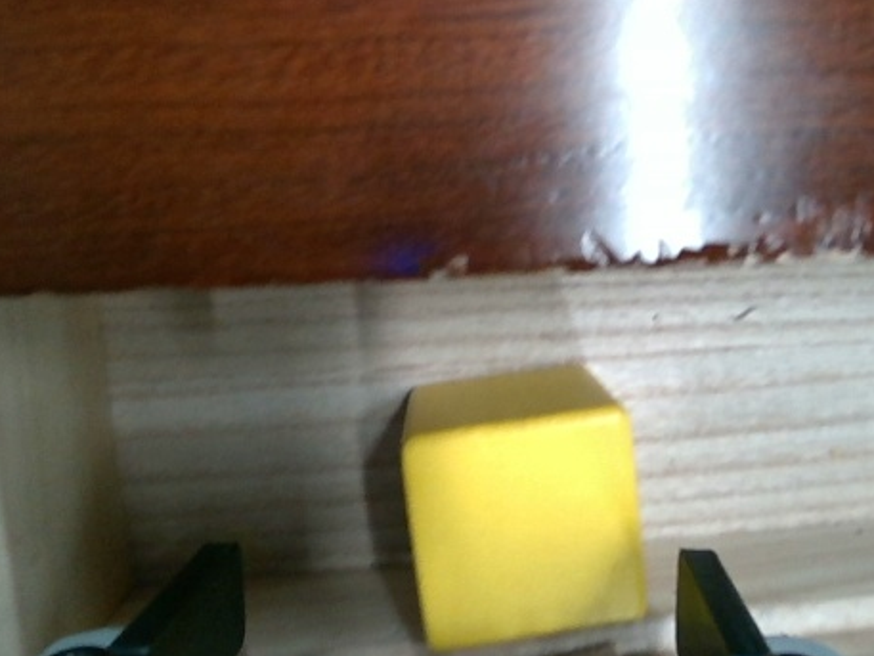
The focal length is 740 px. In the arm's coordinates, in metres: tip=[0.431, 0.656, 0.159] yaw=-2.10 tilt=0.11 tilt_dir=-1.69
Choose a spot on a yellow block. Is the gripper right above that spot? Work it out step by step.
Yellow block: pixel (521, 486)
Going straight down, the gripper lands at: (466, 566)
Gap right in the picture ≈ 0.011 m
Gap up in the picture ≈ 0.020 m
Picture right, in the arm's axes = (cos(yaw), sin(yaw)) = (cos(-2.10), sin(-2.10)) = (-0.505, -0.863)
Picture up, in the arm's axes = (-sin(yaw), cos(yaw)) = (0.863, -0.505)
Move = gap right * picture right + gap up * picture up = 0.011 * (-0.505, -0.863) + 0.020 * (0.863, -0.505) = (0.012, -0.020) m
Goal = tip + move = (0.431, 0.656) + (0.012, -0.020) = (0.443, 0.636) m
Length of the move = sqrt(0.012^2 + (-0.020)^2) = 0.023 m
Lined up (within 0.02 m)? 0.023 >= 0.02, so no
